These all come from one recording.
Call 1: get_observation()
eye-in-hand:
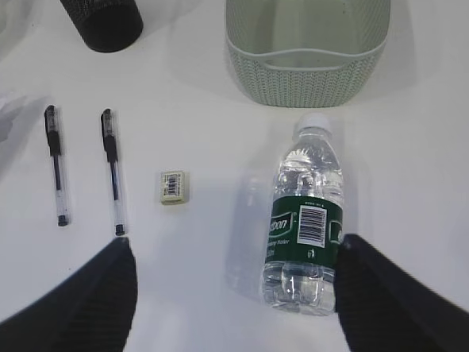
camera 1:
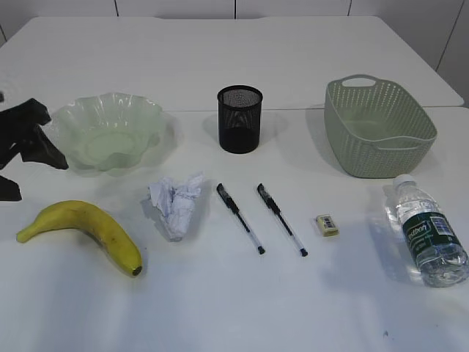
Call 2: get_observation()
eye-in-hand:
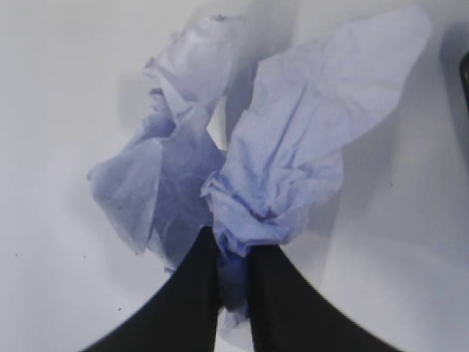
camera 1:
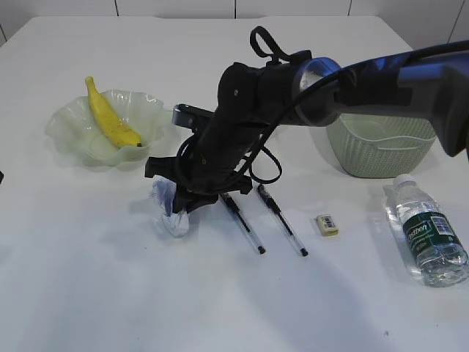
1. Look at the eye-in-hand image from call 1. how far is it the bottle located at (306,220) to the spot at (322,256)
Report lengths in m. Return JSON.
{"answer_m": 0.029}
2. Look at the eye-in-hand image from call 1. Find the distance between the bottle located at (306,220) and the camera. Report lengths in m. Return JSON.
{"answer_m": 0.305}
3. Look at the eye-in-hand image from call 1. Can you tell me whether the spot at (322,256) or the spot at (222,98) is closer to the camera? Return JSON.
{"answer": "spot at (322,256)"}
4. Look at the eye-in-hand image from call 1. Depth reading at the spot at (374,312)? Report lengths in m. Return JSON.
{"answer_m": 0.091}
